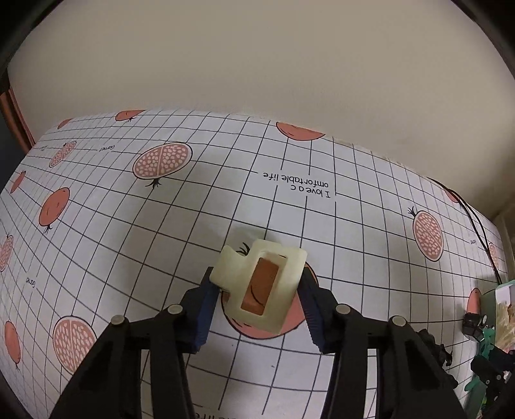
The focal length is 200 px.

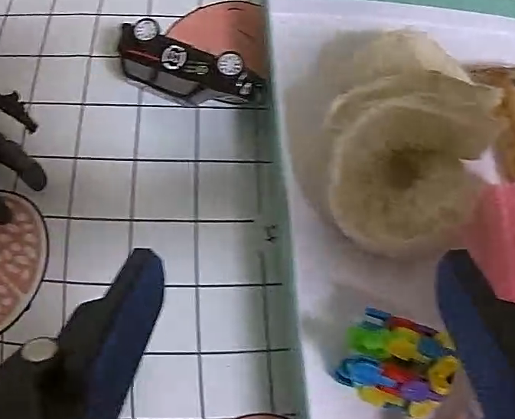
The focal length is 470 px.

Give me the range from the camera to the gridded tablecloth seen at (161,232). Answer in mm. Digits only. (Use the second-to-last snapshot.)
152
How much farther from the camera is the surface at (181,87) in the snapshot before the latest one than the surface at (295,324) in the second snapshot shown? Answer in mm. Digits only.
59
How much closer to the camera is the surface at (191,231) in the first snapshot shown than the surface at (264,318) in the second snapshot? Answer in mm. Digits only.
49
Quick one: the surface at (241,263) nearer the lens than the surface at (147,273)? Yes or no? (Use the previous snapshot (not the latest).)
Yes
